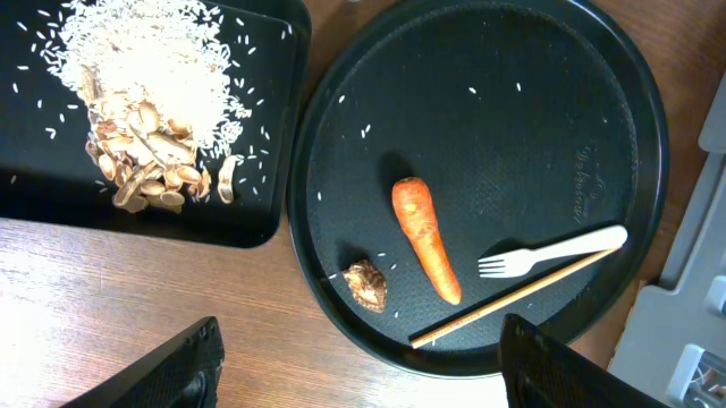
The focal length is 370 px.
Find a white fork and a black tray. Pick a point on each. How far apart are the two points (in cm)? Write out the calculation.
White fork: at (507, 265), depth ≈ 35.3 cm
Black tray: at (535, 152), depth ≈ 34.6 cm
Gap in the image plane ≈ 11.1 cm
Depth gap = 35.3 - 34.6 = 0.7 cm
Total distance = √(gap in the image plane² + depth gap²) = √(11.1² + 0.7²) = 11.1 cm
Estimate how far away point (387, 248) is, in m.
0.34
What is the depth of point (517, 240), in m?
0.36
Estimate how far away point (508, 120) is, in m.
0.34
